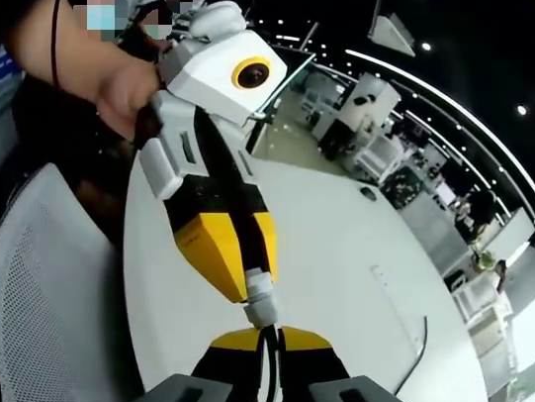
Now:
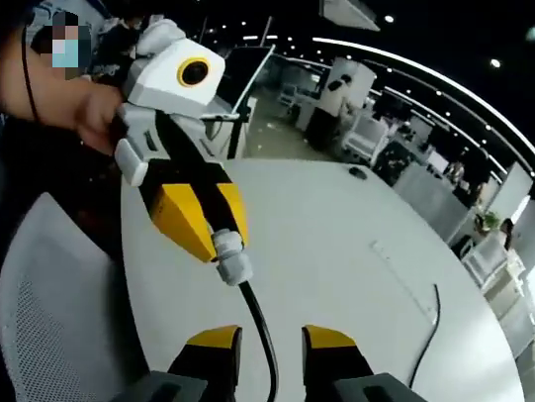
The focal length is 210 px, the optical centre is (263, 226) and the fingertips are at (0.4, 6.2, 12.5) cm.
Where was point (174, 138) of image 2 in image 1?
[214, 147]
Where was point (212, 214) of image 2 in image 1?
[246, 249]
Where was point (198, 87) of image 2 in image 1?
[251, 92]
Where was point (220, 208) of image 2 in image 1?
[254, 242]
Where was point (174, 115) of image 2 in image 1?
[214, 116]
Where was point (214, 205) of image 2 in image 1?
[248, 238]
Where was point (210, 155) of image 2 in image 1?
[248, 174]
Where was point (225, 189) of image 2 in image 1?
[262, 220]
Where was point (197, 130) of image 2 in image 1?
[236, 138]
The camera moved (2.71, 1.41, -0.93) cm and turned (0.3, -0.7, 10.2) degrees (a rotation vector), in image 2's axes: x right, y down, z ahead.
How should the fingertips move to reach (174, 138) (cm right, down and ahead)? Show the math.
Same point in image 1: (214, 147)
Lens distortion: too large to triangulate
Depth ≈ 15.1 cm
Right of the camera ≈ -7.3 cm
Down from the camera ≈ -7.3 cm
From the fingertips = (right, down, depth) - fingertips = (-7.3, -7.3, 15.1) - (0.4, 6.2, 12.5) = (-7.7, -13.5, 2.6) cm
Would closing now pinch that exact spot? no
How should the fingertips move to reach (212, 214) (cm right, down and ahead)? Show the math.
Same point in image 1: (246, 249)
Lens distortion: small
Without the rotation = (246, 249) rotated by (-0.3, 0.7, -10.2) degrees = (253, 253)
Shift in x = 253 - 212 = 41 px
Pixels from centre = 253 - 263 = -10 px
Depth = (focal length * move right - pixels from centre * move ahead) / shift = (210 * 2.71 - (-10) * (-0.93)) / 41 = (569.1 - 9.3) / 41 = 559.8 / 41 = 13.7 cm
Right of the camera = (x - centre x) * depth / focal length = (212 - 263) * 13.7 / 210 = -3.3 cm
Down from the camera = (y - centre y) * depth / focal length = (214 - 226) * 13.7 / 210 = -0.8 cm
From the fingertips = (right, down, depth) - fingertips = (-3.3, -0.8, 13.7) - (0.4, 6.2, 12.5) = (-3.7, -7.0, 1.2) cm
Would closing now pinch that exact spot? no
